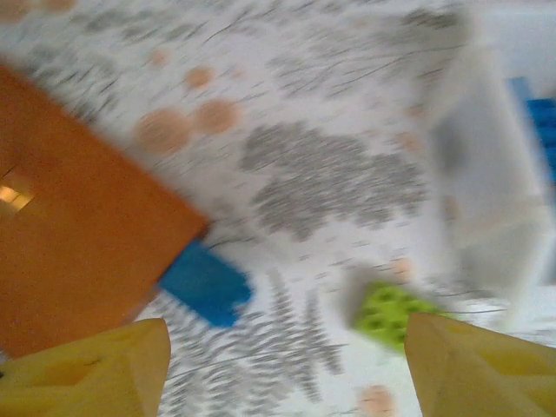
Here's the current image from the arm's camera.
[request] Locate the flat orange rectangular plate with one point.
[reply] (78, 217)
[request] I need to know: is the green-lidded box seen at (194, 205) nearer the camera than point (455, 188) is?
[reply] I can't tell, because I don't see any green-lidded box.
[request] How far is the small blue plastic brick seen at (204, 285) from me, looking through this camera?
[reply] 175 mm.
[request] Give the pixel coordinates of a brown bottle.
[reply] I don't see the brown bottle anywhere in the frame.
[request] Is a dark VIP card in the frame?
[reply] No.
[request] Is there a lime green plastic brick in this image?
[reply] Yes.
